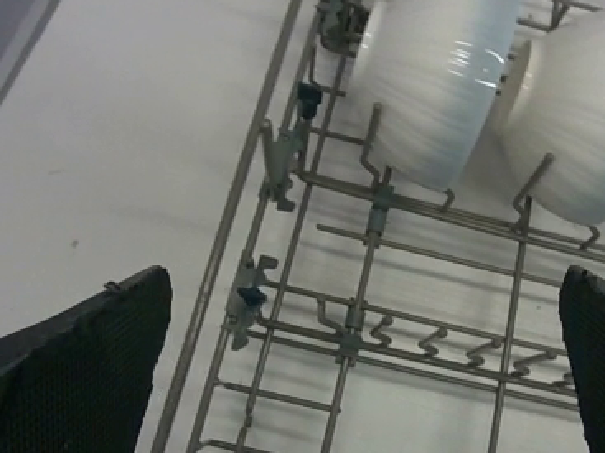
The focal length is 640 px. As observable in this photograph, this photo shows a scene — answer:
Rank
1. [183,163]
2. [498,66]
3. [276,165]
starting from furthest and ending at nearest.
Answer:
[183,163] > [276,165] > [498,66]

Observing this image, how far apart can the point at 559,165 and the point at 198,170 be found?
225mm

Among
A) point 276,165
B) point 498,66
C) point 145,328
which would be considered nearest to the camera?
point 145,328

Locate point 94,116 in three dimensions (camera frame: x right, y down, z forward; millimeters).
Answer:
(-132, -71, 433)

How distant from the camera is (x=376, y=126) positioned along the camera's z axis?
12.51 inches

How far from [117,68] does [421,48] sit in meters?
0.232

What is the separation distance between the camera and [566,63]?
0.298 metres

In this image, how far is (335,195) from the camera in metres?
0.410

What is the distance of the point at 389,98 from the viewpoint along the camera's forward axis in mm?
305

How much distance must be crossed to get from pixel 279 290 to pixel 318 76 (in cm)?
14.9

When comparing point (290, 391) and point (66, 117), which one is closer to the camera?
point (290, 391)

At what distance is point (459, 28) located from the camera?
287 millimetres

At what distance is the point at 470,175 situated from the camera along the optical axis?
41.1cm

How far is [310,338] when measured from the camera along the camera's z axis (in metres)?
0.388

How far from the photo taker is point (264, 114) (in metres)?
0.265

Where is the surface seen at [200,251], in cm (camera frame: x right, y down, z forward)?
(-6.1, 1.5, 40.6)

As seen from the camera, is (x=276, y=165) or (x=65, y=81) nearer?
(x=276, y=165)

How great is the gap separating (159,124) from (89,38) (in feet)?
0.261

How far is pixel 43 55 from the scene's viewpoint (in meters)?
0.445

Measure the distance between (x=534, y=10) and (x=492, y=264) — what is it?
0.197 m

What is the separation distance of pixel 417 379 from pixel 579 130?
0.174 m

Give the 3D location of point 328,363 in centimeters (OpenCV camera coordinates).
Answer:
(1.6, 8.0, 38.3)
